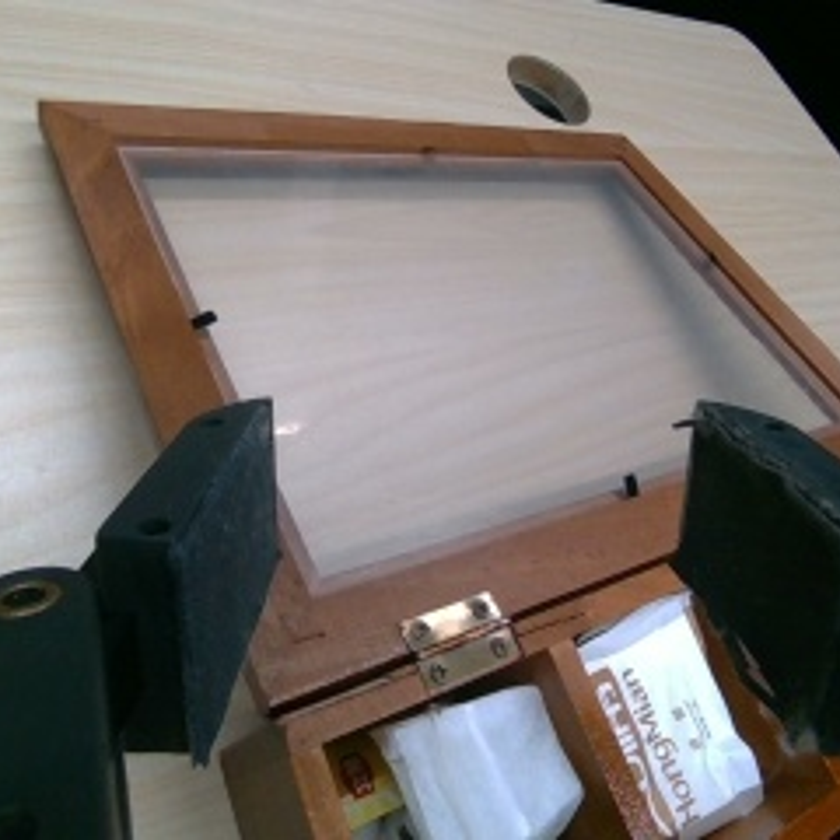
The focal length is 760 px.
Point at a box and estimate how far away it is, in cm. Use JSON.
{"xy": [467, 288], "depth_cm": 28.7}
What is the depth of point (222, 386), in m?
0.18
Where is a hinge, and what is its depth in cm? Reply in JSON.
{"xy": [460, 638], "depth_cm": 15.8}
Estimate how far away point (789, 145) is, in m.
0.48
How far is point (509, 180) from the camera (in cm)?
33.3
